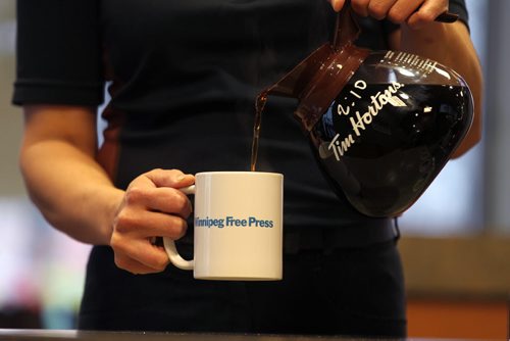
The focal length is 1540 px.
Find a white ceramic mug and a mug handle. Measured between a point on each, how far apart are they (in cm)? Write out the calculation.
White ceramic mug: pixel (235, 227), depth ≈ 135.8 cm
Mug handle: pixel (171, 243), depth ≈ 142.3 cm
Offset across the image ≈ 6.2 cm
Depth offset = 142.3 − 135.8 = 6.5 cm
Straight-line distance = √(offset across the image² + depth offset²) = √(6.2² + 6.5²) = 9.0 cm
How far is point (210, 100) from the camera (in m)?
1.57
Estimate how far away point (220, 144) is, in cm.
157.1
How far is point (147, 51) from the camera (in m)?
1.60
